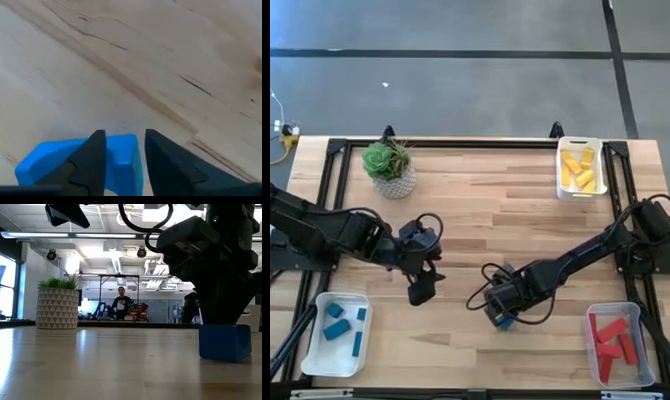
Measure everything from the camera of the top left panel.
Operator: Figure out the distance from the fingertips to the blue block at (124, 156). A rough figure will do.
Robot: 0.01 m away.
